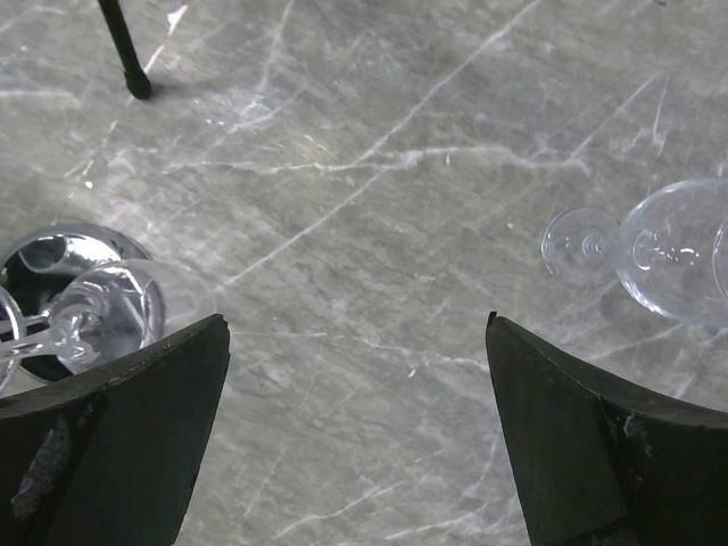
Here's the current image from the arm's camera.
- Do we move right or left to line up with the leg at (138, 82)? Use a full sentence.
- To grasp the leg at (138, 82), the jaws have to slide left.
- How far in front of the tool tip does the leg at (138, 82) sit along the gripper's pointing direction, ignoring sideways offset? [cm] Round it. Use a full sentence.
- Counting only the direction the gripper points, the leg at (138, 82) is ahead of the jaw tips by 27 cm.
